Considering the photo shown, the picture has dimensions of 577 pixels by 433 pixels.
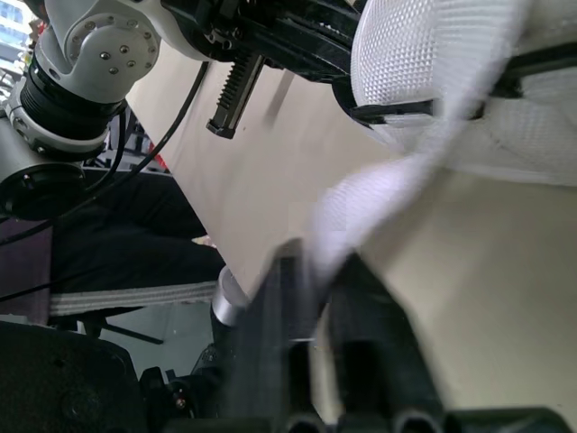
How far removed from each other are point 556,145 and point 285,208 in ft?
0.428

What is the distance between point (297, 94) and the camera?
19.0 centimetres

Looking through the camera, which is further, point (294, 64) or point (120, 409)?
point (120, 409)

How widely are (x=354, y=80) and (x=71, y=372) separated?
0.810 feet

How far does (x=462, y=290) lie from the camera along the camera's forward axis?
4.56 inches

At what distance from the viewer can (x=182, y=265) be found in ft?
2.739

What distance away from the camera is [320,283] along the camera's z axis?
72 millimetres

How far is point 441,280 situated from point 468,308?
0.012m

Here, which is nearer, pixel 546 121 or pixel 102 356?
pixel 546 121

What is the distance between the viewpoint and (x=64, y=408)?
20.6 cm

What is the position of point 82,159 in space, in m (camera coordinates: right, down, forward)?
(-0.153, -0.045, 0.253)

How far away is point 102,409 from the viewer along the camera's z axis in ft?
0.707

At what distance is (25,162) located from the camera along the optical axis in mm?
226

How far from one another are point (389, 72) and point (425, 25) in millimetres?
12

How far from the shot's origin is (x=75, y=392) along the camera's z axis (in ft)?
0.705

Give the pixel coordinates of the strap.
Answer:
(361,216)

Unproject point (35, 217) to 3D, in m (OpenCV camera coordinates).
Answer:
(-0.192, -0.002, 0.257)
